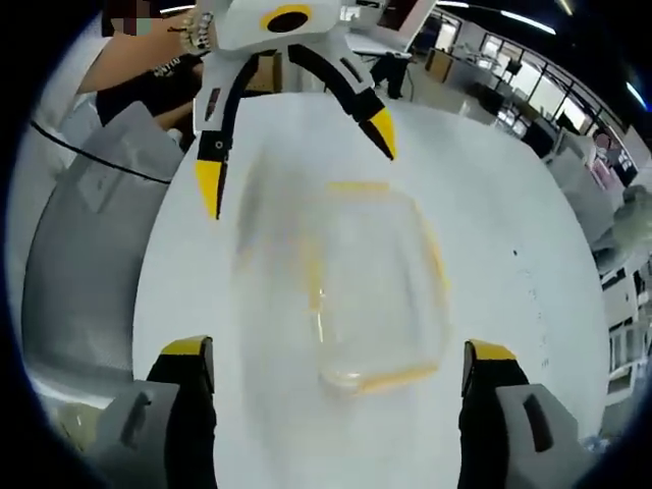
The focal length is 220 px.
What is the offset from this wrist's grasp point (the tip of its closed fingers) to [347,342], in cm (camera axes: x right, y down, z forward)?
(0.2, 4.0, 7.7)

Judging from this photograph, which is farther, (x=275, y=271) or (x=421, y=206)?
(x=421, y=206)

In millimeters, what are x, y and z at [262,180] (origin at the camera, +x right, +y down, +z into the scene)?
(-106, -100, 295)

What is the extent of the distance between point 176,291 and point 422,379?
0.300 meters

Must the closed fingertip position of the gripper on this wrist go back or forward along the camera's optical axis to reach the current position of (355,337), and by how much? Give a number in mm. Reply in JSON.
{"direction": "forward", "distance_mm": 80}

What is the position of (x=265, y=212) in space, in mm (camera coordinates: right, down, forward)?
(-90, -47, 269)

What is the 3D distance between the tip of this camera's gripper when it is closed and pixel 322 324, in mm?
90

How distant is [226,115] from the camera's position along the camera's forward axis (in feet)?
0.396

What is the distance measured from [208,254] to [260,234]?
7.2cm

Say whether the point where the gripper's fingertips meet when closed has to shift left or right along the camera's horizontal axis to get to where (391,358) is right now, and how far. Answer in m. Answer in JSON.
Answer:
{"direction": "right", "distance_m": 0.048}

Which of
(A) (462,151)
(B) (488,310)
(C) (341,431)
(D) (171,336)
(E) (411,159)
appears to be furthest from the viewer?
(A) (462,151)

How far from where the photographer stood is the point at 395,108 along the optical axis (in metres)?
0.466

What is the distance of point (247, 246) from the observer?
244 mm

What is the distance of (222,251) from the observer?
0.781 ft

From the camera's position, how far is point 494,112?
283.7cm

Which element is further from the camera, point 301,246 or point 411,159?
point 411,159

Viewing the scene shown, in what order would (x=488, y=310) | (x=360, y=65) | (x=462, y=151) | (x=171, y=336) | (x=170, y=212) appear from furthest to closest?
(x=462, y=151)
(x=170, y=212)
(x=488, y=310)
(x=171, y=336)
(x=360, y=65)

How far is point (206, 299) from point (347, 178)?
25.3cm

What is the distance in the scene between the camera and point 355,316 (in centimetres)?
21.8

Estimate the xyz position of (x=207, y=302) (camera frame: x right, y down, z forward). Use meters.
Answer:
(-0.143, 0.060, 0.208)

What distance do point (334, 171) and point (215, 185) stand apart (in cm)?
20.9

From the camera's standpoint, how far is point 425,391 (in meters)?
0.182

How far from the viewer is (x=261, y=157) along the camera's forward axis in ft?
1.051

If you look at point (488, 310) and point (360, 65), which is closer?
point (360, 65)

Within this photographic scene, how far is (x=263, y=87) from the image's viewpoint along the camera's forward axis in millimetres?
1420

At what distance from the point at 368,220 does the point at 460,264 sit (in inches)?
5.64

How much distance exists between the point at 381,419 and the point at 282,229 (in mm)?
246
